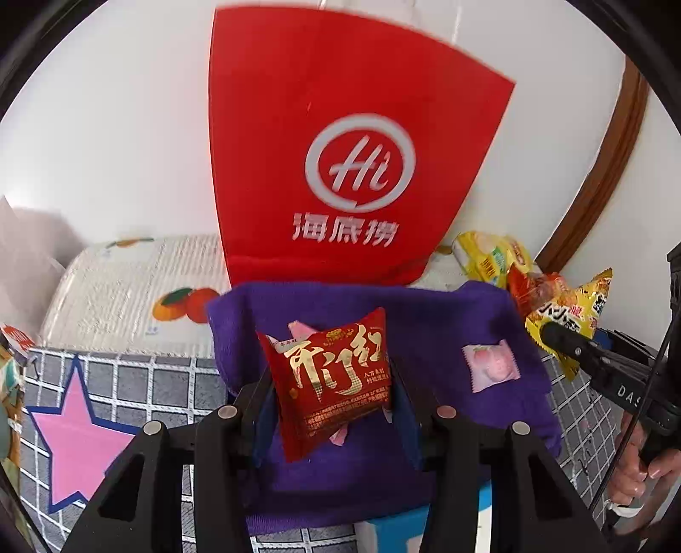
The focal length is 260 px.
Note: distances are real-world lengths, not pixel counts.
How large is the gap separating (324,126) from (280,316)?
0.169 meters

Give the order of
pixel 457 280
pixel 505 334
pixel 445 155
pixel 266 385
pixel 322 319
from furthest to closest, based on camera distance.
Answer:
pixel 457 280 > pixel 505 334 > pixel 322 319 > pixel 445 155 > pixel 266 385

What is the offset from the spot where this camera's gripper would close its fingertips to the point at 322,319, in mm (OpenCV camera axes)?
(-12, -11, 123)

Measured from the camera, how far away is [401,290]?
0.893ft

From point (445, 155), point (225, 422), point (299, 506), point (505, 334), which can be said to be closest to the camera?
point (225, 422)

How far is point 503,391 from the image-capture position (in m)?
0.246

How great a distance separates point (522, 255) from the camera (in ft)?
1.193

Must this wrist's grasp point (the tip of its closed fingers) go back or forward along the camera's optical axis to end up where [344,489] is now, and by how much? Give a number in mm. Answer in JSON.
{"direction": "forward", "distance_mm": 37}

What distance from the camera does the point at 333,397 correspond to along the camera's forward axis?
90 millimetres

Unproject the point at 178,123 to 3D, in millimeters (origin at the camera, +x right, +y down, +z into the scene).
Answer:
(-175, -191, 204)

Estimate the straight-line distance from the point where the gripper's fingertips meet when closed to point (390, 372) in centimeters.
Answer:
3.9

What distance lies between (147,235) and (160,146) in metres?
0.140

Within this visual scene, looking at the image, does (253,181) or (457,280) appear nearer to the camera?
(253,181)

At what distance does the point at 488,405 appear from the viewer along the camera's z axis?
0.234m

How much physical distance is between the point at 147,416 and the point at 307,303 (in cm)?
18.9

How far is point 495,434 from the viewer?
63 millimetres

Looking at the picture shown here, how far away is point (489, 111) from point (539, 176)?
330 mm

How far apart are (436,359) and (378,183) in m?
0.187

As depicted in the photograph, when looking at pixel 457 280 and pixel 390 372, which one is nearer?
pixel 390 372

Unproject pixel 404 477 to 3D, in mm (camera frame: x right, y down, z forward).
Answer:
(58, 156, 178)

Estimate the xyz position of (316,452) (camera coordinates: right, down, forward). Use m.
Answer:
(-0.016, 0.127, 0.184)

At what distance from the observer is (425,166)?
18.3 centimetres

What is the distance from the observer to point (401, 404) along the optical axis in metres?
0.085

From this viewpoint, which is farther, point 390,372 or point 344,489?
point 344,489

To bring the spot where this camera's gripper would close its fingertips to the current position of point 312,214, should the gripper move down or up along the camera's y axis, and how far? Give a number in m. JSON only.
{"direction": "up", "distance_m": 0.103}

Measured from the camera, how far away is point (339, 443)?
18.9cm

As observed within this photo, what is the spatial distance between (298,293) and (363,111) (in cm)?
16.8
